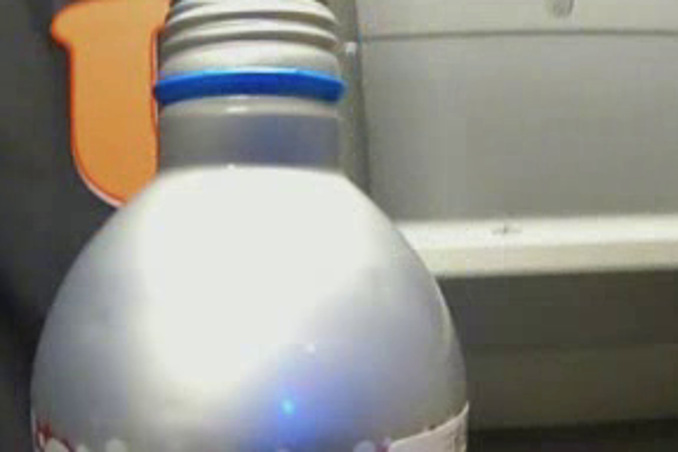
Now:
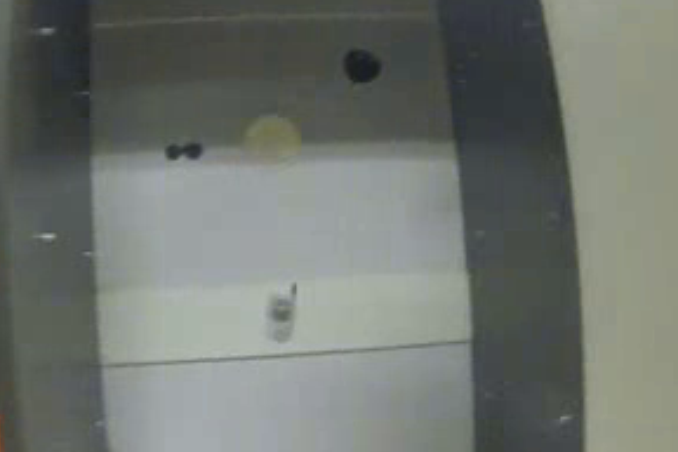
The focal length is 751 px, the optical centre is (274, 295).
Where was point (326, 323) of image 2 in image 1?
[606, 2]
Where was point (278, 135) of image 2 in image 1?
out of view
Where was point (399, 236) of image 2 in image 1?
out of view
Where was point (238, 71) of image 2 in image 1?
out of view
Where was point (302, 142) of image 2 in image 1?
out of view
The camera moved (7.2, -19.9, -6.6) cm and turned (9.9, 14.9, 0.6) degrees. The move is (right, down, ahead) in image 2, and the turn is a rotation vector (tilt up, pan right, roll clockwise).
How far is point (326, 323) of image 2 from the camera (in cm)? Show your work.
Match in image 1: (606, 2)
Lens distortion: too large to triangulate
Estimated depth ~ 68.6 cm
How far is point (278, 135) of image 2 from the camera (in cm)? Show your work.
Match in image 1: out of view, so can't triangulate
Estimated depth ~ 69.7 cm
